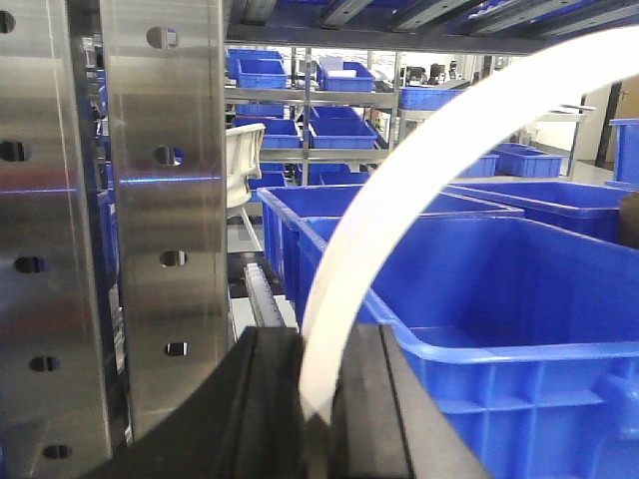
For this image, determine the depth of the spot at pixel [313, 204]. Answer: 972 millimeters
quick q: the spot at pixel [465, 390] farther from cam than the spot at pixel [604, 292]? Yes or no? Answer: no
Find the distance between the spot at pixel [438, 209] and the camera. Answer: 910 millimeters
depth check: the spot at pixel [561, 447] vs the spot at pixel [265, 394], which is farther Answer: the spot at pixel [561, 447]
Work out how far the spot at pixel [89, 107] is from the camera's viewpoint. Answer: 207 millimeters
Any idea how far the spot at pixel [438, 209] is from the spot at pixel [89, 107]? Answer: 778 millimeters
